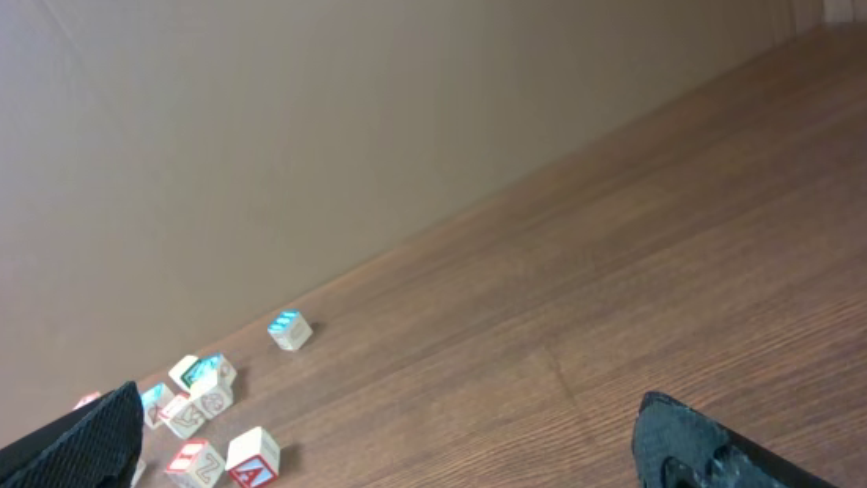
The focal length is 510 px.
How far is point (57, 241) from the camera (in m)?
0.61
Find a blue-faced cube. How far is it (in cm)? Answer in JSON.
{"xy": [290, 331], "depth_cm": 54.0}
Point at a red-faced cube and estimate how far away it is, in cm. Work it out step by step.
Position in the image: (255, 452)
Opposite edges: (241, 435), (266, 484)
Apparent span = sqrt((266 - 241)**2 + (484 - 435)**2) = 55 px
Actual span ~ 4.1 cm
Depth = focal length * actual span / apparent span = 510 * 4.1 / 55 = 38.0 cm
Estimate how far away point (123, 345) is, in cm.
66.7
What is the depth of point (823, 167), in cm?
38.2
